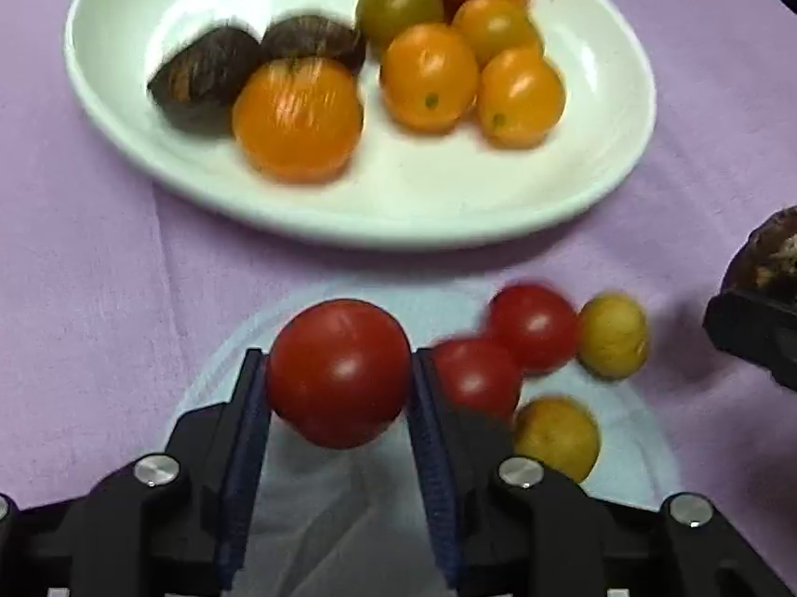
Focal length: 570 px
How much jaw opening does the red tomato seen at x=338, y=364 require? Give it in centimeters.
2.8 centimeters
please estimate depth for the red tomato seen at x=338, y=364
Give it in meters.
Estimated at 0.104 meters.
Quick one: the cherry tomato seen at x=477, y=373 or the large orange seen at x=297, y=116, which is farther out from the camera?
The large orange is further.
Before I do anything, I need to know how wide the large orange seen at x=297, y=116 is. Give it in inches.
About 1.7 inches across.
